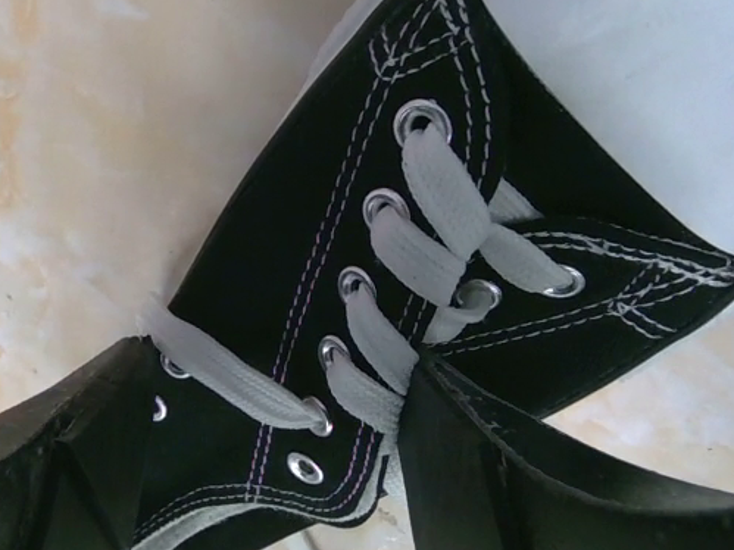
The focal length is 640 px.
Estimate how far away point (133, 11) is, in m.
0.150
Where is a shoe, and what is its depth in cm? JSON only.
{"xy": [567, 146], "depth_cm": 9.5}
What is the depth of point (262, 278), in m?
0.132
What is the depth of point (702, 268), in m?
0.104
